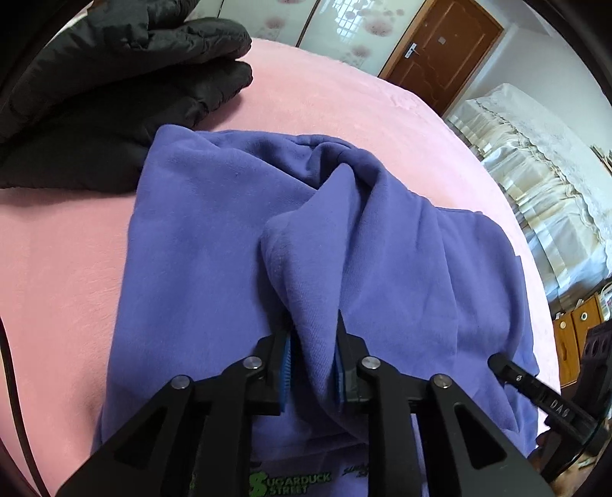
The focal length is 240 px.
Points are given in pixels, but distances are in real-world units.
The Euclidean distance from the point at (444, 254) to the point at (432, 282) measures 2.9cm.
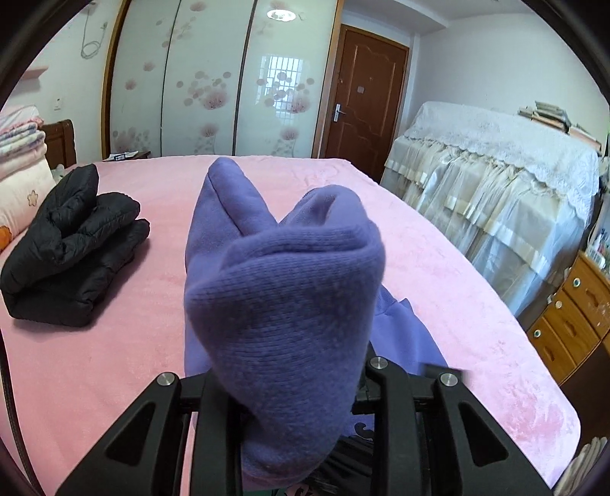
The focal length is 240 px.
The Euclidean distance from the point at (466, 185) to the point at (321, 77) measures 145.7cm.
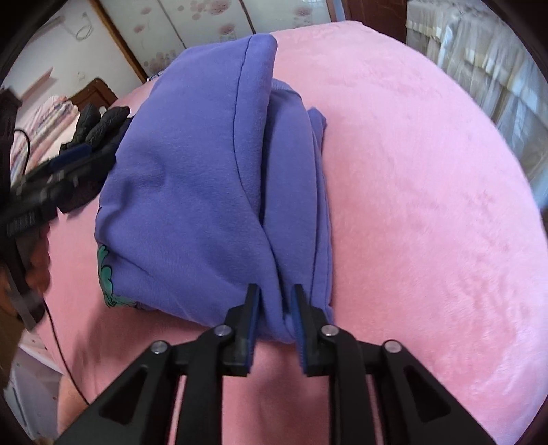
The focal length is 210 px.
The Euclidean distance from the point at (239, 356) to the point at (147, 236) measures 10.4cm.
